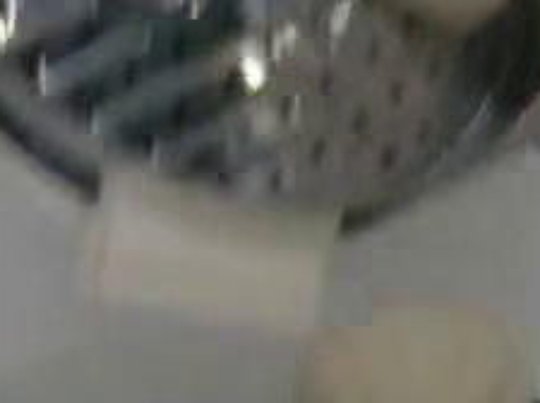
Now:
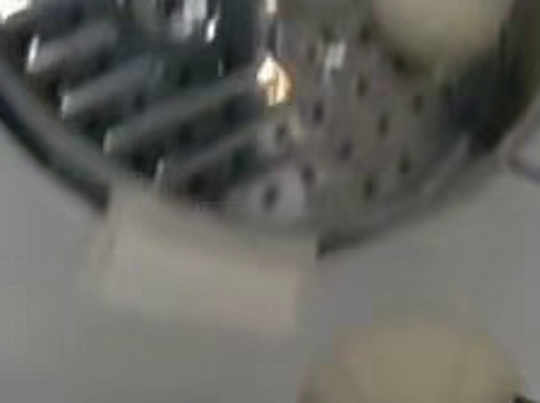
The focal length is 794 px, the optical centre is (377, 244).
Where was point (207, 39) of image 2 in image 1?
[201, 4]
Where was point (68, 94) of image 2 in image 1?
[47, 68]
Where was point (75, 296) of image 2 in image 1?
[68, 299]
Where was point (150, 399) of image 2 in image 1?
out of view
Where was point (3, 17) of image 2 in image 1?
out of view
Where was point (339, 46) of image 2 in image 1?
[344, 8]
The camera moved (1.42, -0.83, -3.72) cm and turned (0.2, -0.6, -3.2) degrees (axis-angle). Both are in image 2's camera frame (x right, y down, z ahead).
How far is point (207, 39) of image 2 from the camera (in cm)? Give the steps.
In image 1: (201, 4)
Lens distortion: small
Without the rotation = (201, 4) rotated by (-0.2, 0.6, 3.2) degrees = (223, -2)
Disparity in y = -2 − 39 = -41 px
Pixels from centre = -2 − 244 = -246 px
Depth = (focal length × move down − pixels from centre × move ahead) / disparity = (794 × (-0.83) − (-246) × (-3.72)) / (-41) = (-659.02 − 915.12) / (-41) = -1574.14 / (-41) = 38.4 cm
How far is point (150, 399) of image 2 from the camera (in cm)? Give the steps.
In image 1: out of view, so can't triangulate
Depth by eye ≈ 49.0 cm
